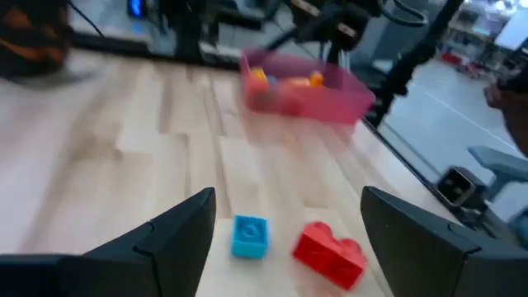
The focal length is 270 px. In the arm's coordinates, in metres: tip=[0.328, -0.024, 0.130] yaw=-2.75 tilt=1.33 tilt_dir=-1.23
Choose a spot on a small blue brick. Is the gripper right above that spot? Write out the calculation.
Small blue brick: pixel (250, 240)
Where the gripper would land: below the image
Gap right in the image ≈ 0.003 m
Gap up in the image ≈ 0.076 m
Image right, in the arm's axes = (cos(yaw), sin(yaw)) = (cos(-2.75), sin(-2.75)) = (-0.924, -0.382)
Image up, in the arm's axes = (-sin(yaw), cos(yaw)) = (0.382, -0.924)
Move = gap right × image right + gap up × image up = 0.003 × (-0.924, -0.382) + 0.076 × (0.382, -0.924) = (0.026, -0.071) m
Goal = tip + move = (0.328, -0.024) + (0.026, -0.071) = (0.354, -0.095) m
Length of the move = √(0.026² + (-0.071)²) = 0.076 m
Lined up (within 0.02 m)? 0.076 ≥ 0.02, so no
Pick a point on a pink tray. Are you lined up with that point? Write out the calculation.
Pink tray: pixel (336, 102)
Where the gripper would land: below the image
Gap right in the image ≈ 0.144 m
Gap up in the image ≈ 0.392 m
Image right, in the arm's axes = (cos(yaw), sin(yaw)) = (cos(-2.75), sin(-2.75)) = (-0.924, -0.382)
Image up, in the arm's axes = (-sin(yaw), cos(yaw)) = (0.382, -0.924)
Move = gap right × image right + gap up × image up = 0.144 × (-0.924, -0.382) + 0.392 × (0.382, -0.924) = (0.017, -0.417) m
Goal = tip + move = (0.328, -0.024) + (0.017, -0.417) = (0.345, -0.441) m
Length of the move = √(0.017² + (-0.417)²) = 0.417 m
Lined up (within 0.02 m)? 0.417 ≥ 0.02, so no
